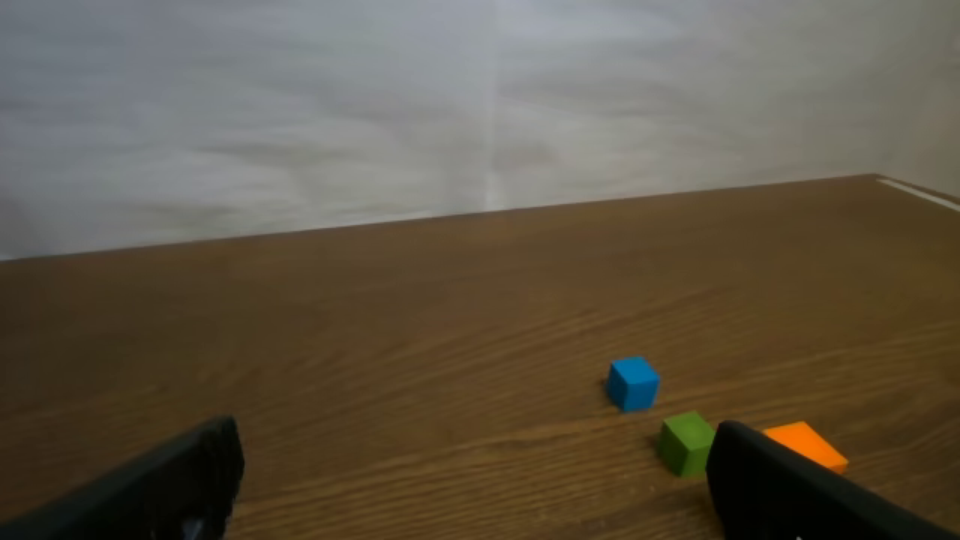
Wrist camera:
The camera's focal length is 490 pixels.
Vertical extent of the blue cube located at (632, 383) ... 1.1 inches
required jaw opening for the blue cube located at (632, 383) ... 1.4 inches
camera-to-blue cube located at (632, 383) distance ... 13.6 inches
